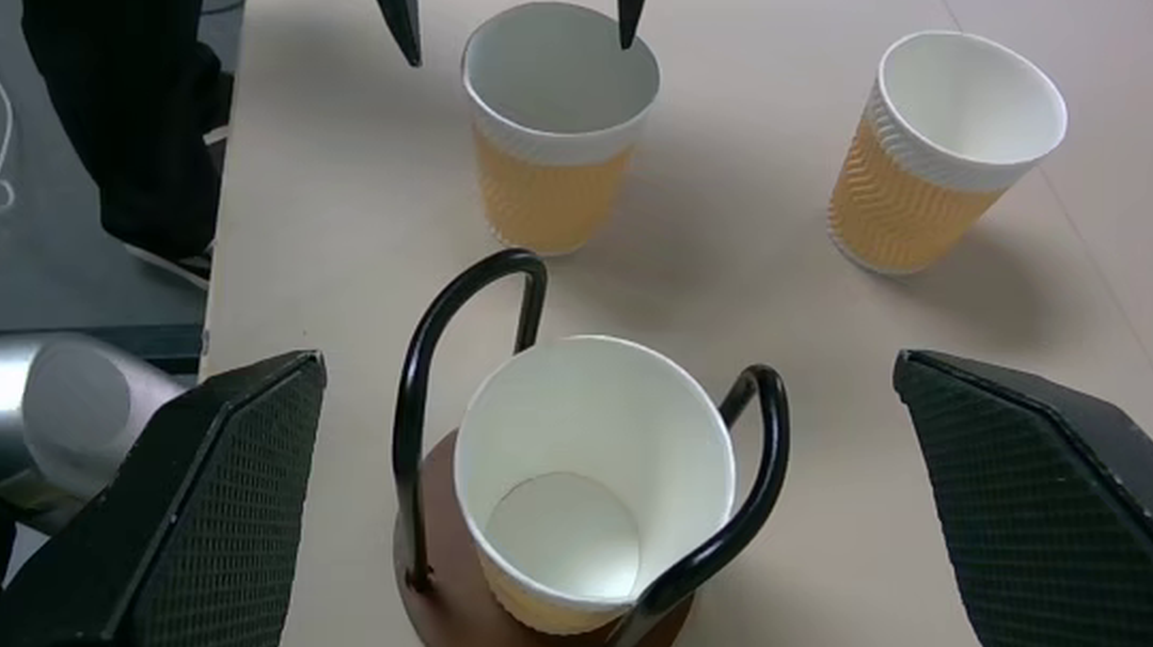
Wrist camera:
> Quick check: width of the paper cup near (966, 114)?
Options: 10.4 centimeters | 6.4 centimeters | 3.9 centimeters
6.4 centimeters
